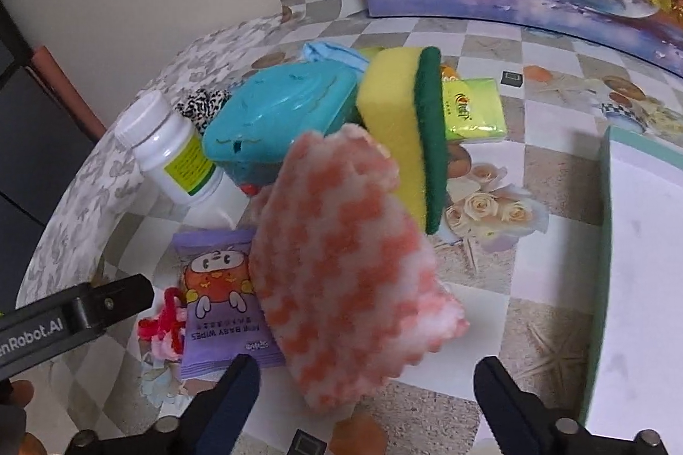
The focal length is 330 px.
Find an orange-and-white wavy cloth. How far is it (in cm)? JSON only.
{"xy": [353, 267], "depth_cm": 11.1}
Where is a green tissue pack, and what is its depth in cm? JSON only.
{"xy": [474, 111], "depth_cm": 19.6}
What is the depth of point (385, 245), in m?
0.106
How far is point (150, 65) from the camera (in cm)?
65.1
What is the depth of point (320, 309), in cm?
12.7
